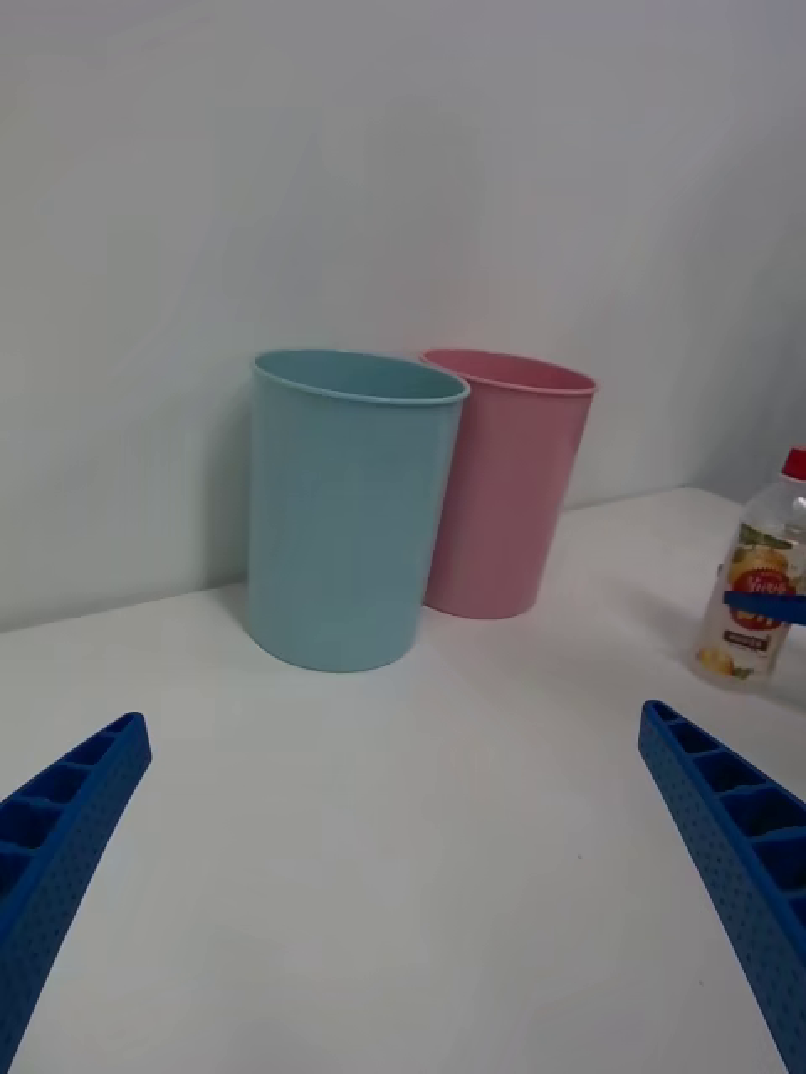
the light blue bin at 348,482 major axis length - 26.2 centimeters
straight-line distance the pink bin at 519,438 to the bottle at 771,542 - 21.5 centimeters
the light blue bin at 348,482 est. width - 13.6 centimeters
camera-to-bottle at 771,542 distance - 52.0 centimeters
